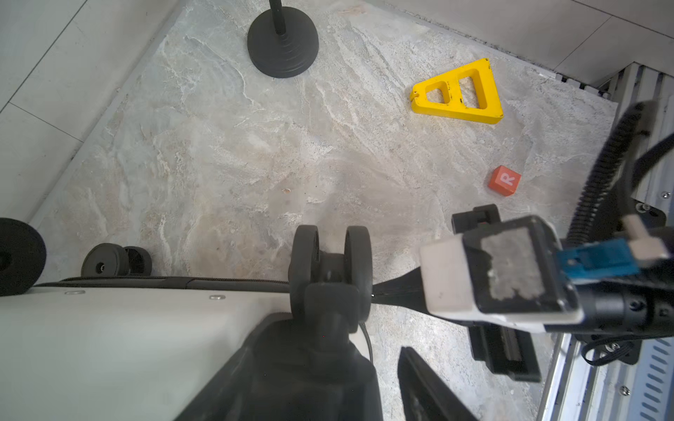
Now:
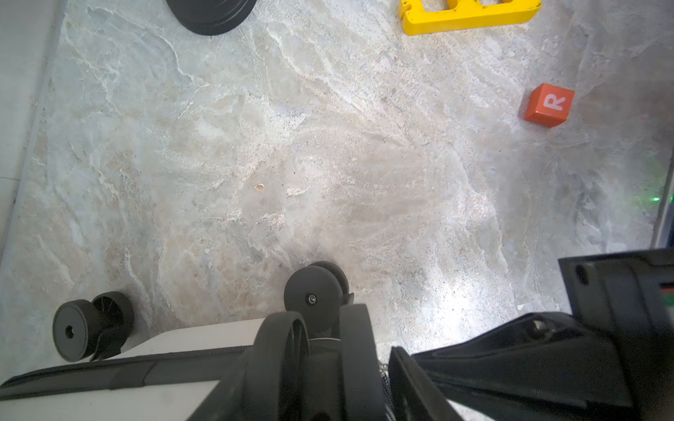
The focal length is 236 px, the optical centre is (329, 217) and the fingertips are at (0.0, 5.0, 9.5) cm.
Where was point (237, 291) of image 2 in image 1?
[250, 269]
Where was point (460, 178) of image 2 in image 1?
[439, 218]
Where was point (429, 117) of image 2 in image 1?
[421, 169]
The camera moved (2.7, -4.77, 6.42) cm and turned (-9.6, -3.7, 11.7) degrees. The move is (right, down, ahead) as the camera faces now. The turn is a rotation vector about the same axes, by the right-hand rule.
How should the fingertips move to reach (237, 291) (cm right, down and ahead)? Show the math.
In image 1: (250, 269)
Lens distortion: small
Without the rotation = (250, 269) rotated by (9.6, 3.7, -11.7) degrees = (276, 241)
Shift in y = 241 − 291 = -50 px
Pixels from centre = 241 − 217 = 24 px
Depth = (focal length × move down − pixels from centre × move ahead) ÷ shift = (236 × (-4.77) − 24 × 6.42) ÷ (-50) = (-1125.72 − 154.08) ÷ (-50) = -1279.8 ÷ (-50) = 25.6 cm
Right of the camera ≈ -9.9 cm
Down from the camera ≈ 7.5 cm
From the fingertips = (right, down, depth) − fingertips = (-9.9, 7.5, 25.6) − (0.0, 5.0, 9.5) = (-9.9, 2.5, 16.1) cm
Between the fingers? no
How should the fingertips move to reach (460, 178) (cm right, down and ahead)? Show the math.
In image 1: (439, 218)
Lens distortion: small, but non-square pixels can throw off triangulation
Estimated depth ≈ 24.8 cm
Right of the camera ≈ 13.9 cm
Down from the camera ≈ -3.8 cm
From the fingertips = (right, down, depth) − fingertips = (13.9, -3.8, 24.8) − (0.0, 5.0, 9.5) = (13.9, -8.8, 15.3) cm
Between the fingers? no
